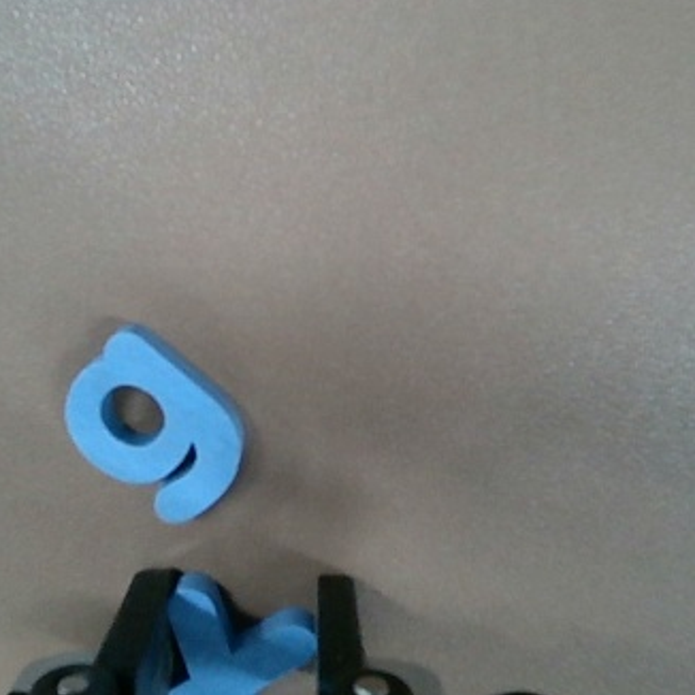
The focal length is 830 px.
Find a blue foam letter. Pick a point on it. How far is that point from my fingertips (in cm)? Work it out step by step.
Where the fingertips would meet: at (242, 647), depth ≈ 16.4 cm
Blue foam letter: at (195, 448), depth ≈ 14.9 cm
Ahead = object depth - fingertip depth = 14.9 - 16.4 = -1.5 cm
Right of the fingertips ≈ -0.8 cm
Down from the fingertips ≈ -4.2 cm
Distance = √(ahead² + right² + down²) = √((-1.5)² + (-0.8)² + (-4.2)²) = 4.5 cm
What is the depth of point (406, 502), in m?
0.15
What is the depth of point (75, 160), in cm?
14.7
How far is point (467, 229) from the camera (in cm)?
14.7
